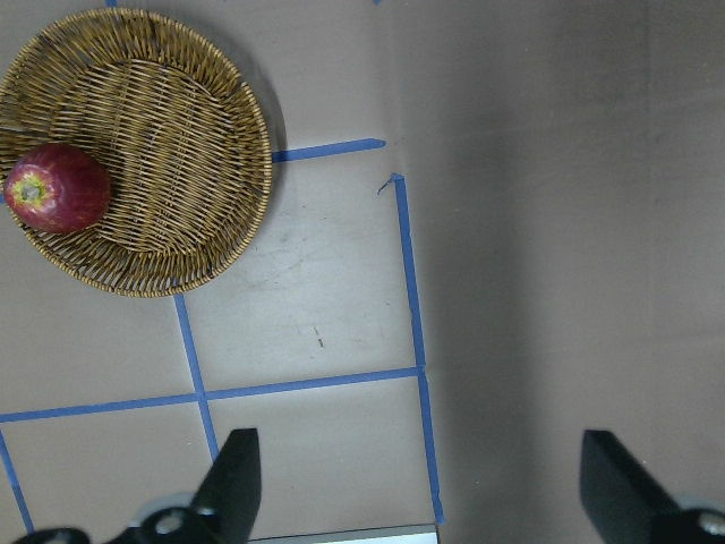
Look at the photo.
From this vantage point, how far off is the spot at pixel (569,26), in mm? Close to 467 mm.
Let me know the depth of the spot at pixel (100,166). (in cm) Looks like 47.4 cm.
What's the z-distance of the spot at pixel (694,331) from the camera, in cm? Roughly 53.2 cm from the viewpoint.
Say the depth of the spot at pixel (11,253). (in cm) 52.5 cm from the camera.
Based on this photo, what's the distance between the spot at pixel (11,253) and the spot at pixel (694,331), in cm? Close to 69.6 cm.
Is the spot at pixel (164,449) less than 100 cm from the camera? yes
